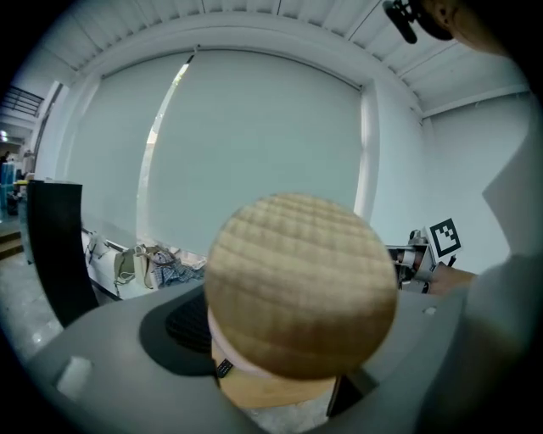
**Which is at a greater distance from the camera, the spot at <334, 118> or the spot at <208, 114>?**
That's the spot at <334, 118>.

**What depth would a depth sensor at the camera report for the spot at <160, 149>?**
Somewhere near 73.0 cm.

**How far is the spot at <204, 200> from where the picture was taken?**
I'd estimate 83.1 cm.

